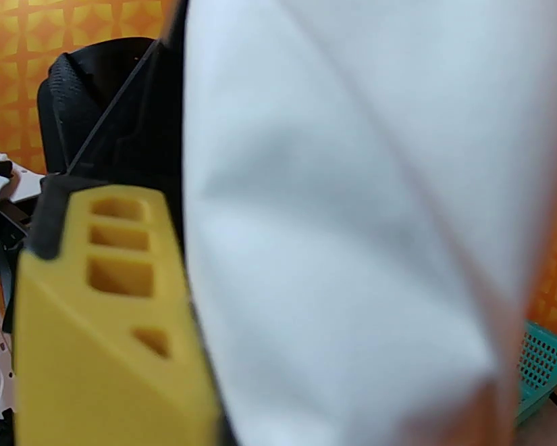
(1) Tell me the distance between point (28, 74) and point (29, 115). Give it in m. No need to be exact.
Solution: 0.06 m
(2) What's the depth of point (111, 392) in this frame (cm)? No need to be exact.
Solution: 5 cm
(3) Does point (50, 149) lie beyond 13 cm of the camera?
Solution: Yep
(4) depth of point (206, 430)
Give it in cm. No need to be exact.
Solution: 4 cm
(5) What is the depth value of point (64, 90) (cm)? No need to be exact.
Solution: 17 cm
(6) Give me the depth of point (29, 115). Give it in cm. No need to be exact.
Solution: 59 cm
